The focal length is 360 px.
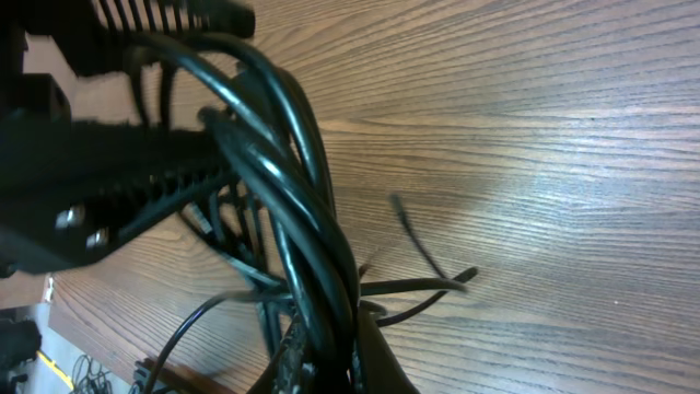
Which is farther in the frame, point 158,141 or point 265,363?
point 265,363

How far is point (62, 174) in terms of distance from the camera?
3.14 inches

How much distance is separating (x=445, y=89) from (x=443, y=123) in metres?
0.03

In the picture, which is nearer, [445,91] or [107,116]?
[445,91]

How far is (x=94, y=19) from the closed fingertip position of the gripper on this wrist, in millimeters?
138

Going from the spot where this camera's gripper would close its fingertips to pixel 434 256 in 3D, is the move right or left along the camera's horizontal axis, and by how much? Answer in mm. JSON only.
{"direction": "right", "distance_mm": 81}

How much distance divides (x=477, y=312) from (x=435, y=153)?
14.5 centimetres

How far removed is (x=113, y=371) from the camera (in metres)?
0.62

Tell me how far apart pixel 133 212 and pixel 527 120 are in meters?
0.29

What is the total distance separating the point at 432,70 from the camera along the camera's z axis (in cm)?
34.0

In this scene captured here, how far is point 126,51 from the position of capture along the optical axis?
142mm

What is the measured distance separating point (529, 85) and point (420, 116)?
96 mm

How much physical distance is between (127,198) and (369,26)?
335mm

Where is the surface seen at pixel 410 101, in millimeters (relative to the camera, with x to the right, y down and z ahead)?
(63, -92, 349)

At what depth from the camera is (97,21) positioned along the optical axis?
0.420 feet

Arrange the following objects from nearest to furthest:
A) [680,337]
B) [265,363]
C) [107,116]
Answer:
[680,337] → [265,363] → [107,116]

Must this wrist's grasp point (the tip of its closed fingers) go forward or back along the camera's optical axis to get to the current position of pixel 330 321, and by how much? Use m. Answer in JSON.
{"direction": "back", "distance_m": 0.019}

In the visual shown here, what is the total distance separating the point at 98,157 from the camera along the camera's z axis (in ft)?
0.28

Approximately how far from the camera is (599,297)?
0.26 meters

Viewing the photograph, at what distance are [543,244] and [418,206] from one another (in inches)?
4.29

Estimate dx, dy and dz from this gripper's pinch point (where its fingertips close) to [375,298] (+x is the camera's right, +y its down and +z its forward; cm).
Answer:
(2.9, 6.8, 26.0)

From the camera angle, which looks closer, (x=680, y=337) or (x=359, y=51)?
(x=680, y=337)

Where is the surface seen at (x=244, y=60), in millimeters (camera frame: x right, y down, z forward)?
(-28, -37, 96)

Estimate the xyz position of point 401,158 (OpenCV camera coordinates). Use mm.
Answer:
(54, -36, 350)

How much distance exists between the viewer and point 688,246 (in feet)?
0.77

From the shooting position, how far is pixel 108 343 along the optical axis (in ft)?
2.08

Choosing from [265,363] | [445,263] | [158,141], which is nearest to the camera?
[158,141]
